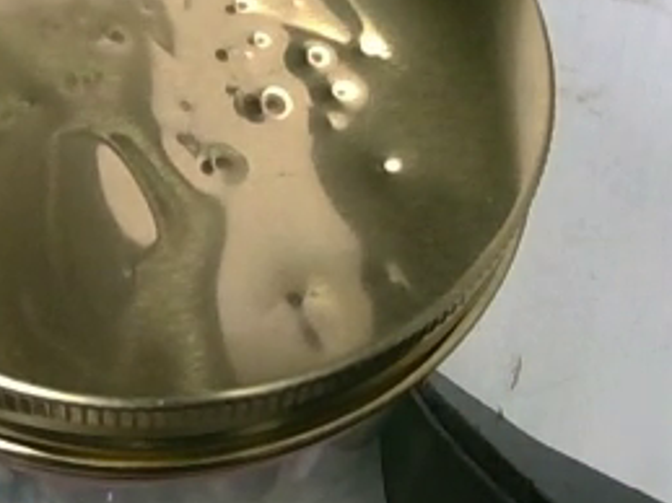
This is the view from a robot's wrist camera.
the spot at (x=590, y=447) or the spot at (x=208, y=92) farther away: the spot at (x=590, y=447)
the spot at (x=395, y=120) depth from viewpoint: 9.7 cm
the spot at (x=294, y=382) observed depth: 8.4 cm
